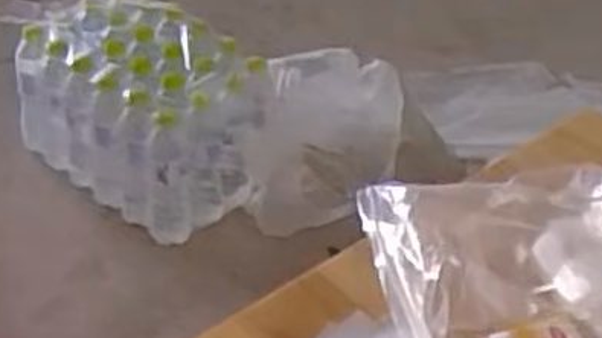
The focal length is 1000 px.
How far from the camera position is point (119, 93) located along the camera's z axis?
1.502m

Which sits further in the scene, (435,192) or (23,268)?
(23,268)

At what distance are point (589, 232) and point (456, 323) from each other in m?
0.138

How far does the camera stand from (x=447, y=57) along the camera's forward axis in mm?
2059

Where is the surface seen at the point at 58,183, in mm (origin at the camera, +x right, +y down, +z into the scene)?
(-412, 24, 1691)

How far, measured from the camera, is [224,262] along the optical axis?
153.5 cm

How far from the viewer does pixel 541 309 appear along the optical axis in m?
0.691

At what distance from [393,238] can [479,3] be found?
1.563 meters

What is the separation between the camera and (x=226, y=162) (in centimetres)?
154.9

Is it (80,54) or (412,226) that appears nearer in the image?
(412,226)

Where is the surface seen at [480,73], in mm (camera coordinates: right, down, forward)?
(350, -185, 1982)

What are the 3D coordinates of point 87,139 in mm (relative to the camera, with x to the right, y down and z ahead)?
(-336, -47, 1569)

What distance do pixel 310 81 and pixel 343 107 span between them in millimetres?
70

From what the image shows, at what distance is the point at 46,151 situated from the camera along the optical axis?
166.3cm

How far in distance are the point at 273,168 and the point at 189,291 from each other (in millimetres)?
272

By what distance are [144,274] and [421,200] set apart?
0.810m

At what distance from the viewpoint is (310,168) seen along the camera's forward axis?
167.4cm

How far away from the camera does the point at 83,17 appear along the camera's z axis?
168.2 centimetres

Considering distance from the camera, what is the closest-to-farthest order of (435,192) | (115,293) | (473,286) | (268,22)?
(473,286)
(435,192)
(115,293)
(268,22)

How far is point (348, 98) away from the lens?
63.71 inches

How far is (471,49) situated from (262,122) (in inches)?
26.10

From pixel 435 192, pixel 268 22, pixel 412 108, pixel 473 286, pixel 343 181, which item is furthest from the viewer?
pixel 268 22

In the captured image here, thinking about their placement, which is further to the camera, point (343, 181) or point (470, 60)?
point (470, 60)
